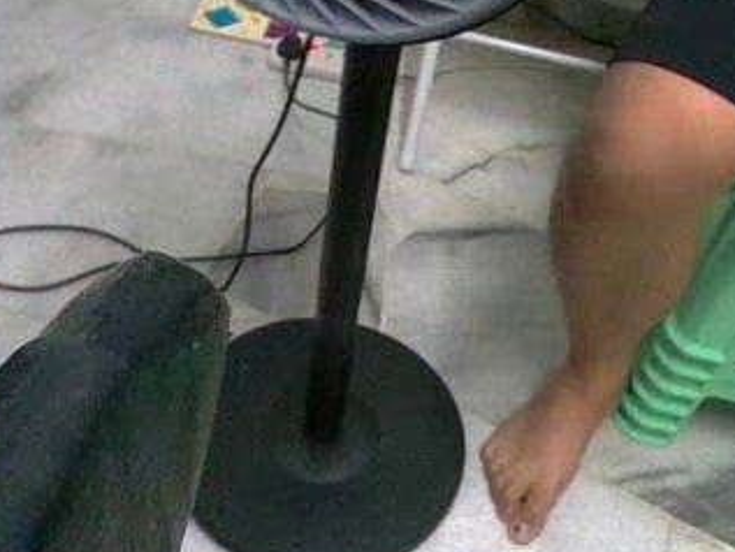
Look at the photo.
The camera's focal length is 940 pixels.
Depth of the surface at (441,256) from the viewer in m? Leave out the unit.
1.152
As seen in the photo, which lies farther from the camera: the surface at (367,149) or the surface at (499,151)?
surface at (499,151)
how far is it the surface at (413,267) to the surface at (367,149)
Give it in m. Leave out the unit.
0.461
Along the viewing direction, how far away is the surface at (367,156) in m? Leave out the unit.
0.691
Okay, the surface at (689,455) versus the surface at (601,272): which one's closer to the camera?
surface at (601,272)
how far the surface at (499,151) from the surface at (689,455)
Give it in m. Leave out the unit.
0.497
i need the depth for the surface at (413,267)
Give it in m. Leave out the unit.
1.136
